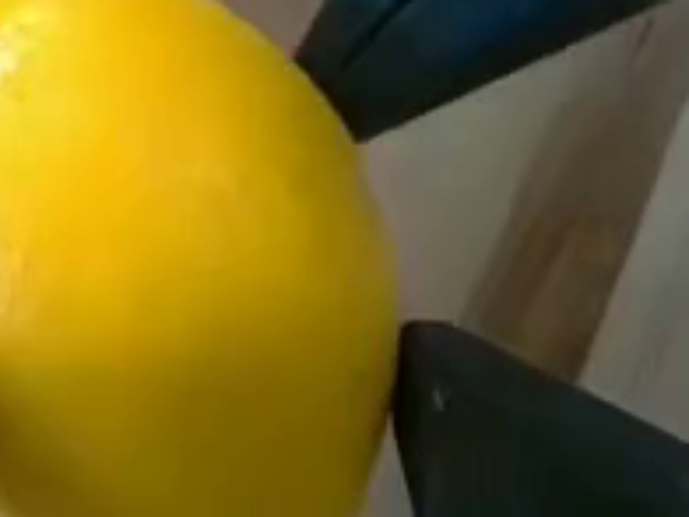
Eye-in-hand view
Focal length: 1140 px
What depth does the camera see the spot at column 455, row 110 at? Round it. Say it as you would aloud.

Seventeen centimetres.

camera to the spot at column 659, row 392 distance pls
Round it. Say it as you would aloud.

Sixteen centimetres.

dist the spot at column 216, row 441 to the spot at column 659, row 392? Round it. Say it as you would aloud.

Eight centimetres.

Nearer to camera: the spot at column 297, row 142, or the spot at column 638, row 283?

The spot at column 297, row 142.

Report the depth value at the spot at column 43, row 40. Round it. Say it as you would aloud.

Ten centimetres.

